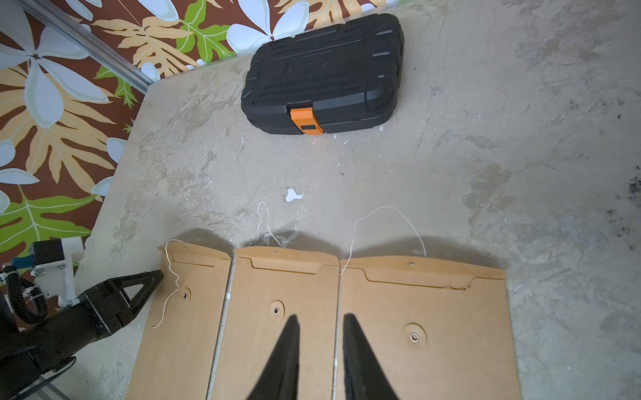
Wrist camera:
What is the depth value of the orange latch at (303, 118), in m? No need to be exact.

0.33 metres

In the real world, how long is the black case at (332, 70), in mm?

250 millimetres

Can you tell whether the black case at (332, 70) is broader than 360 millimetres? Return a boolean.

false

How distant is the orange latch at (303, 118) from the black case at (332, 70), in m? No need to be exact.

0.07 metres

